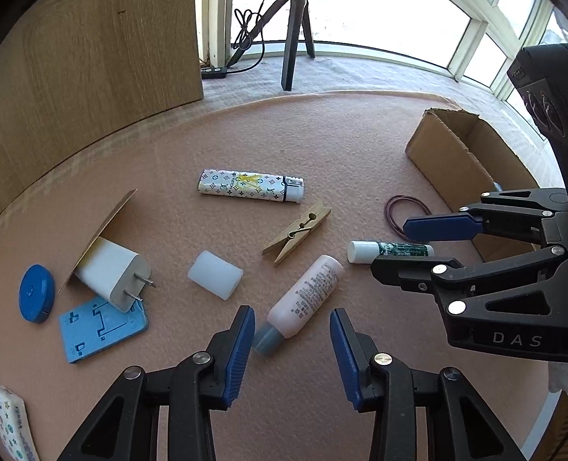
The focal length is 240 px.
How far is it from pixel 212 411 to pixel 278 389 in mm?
42

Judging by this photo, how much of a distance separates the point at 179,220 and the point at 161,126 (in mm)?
142

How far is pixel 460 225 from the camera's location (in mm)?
121

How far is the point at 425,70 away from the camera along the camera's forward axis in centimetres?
54.0

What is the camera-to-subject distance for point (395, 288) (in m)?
0.15

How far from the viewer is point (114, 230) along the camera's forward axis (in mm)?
156

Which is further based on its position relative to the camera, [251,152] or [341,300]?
[251,152]

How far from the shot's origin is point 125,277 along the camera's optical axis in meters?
0.11

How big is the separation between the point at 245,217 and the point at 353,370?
128 millimetres

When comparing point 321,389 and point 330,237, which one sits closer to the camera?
point 321,389

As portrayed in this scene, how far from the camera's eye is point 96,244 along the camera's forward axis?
0.12m

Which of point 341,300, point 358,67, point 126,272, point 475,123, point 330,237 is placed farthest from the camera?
point 358,67

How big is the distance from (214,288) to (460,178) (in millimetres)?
228

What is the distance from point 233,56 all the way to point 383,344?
42.6cm

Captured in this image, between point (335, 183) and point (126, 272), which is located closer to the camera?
point (126, 272)

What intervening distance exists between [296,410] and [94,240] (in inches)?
6.60

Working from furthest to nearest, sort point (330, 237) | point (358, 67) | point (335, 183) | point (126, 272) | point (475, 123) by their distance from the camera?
1. point (358, 67)
2. point (475, 123)
3. point (335, 183)
4. point (330, 237)
5. point (126, 272)

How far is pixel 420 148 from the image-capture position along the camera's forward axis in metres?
0.21

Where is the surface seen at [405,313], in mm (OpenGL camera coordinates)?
(85, -57, -144)

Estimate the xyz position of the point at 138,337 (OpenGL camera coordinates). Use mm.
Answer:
(-93, -65, -119)

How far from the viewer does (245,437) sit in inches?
3.77

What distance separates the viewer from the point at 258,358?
4.84 inches

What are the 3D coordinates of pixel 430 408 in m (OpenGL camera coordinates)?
(0.051, -0.061, -0.053)
